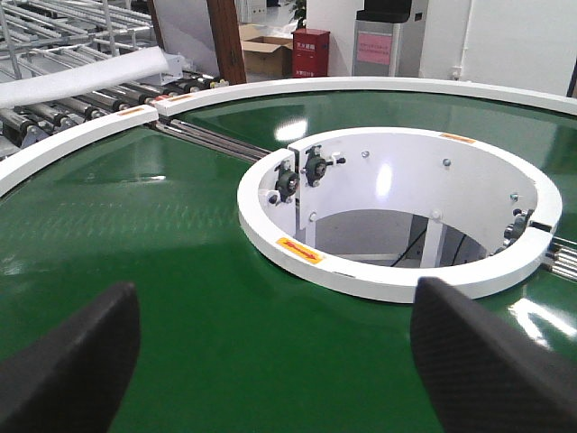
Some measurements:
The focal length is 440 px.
How far back from the lens is pixel (427, 162), in millimeters? A rough figure will do. Number only. 1116
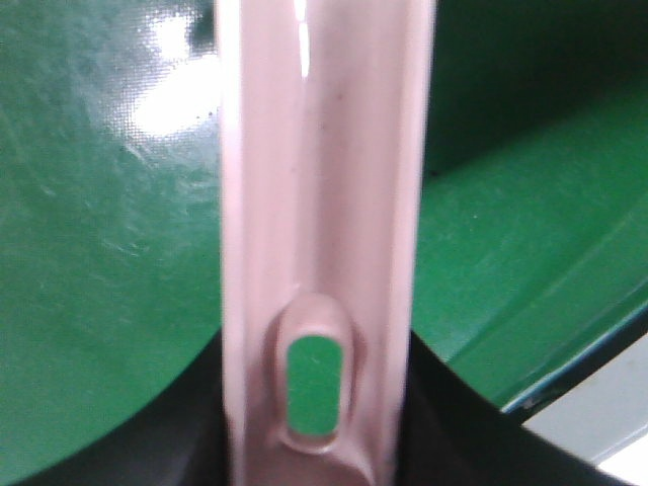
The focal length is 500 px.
How far back from the lens is pixel (383, 127), in millimeters? A rough figure will do. Number only. 107
